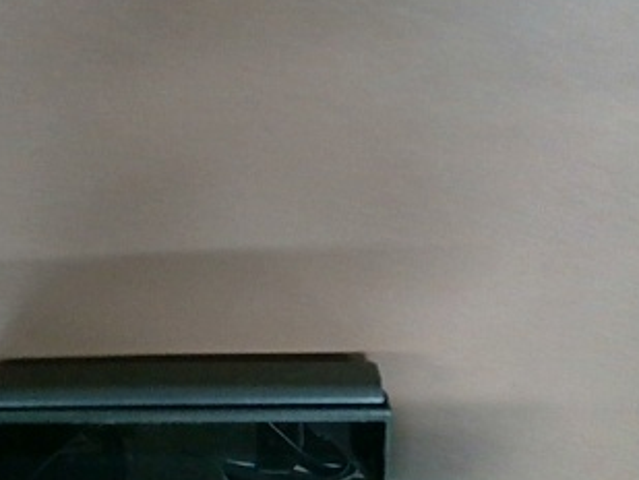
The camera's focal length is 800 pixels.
Operator: Between the point at column 369, row 414 and the point at column 600, row 373, what's closest to the camera? Reply in plain English.
Robot: The point at column 369, row 414, I think.
